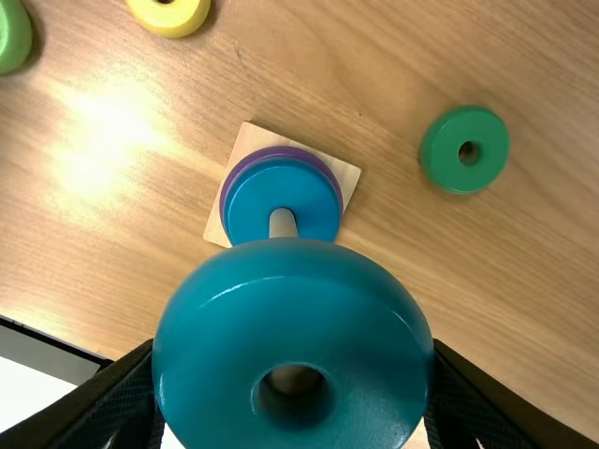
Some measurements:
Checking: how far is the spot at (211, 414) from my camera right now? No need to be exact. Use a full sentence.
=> From the lens, the spot at (211, 414) is about 8 centimeters away.
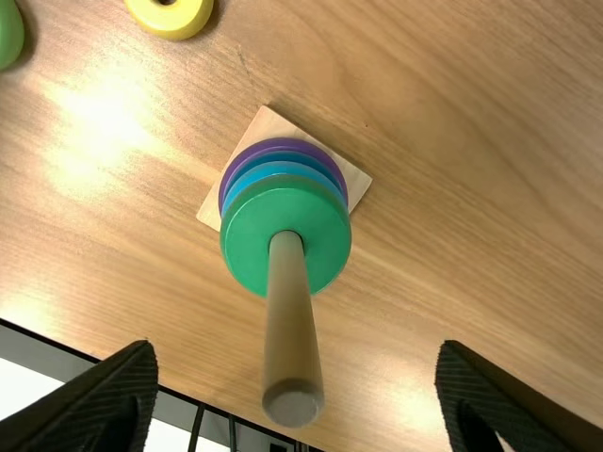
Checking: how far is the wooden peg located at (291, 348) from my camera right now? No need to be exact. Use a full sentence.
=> From the lens, the wooden peg located at (291, 348) is about 9 centimeters away.
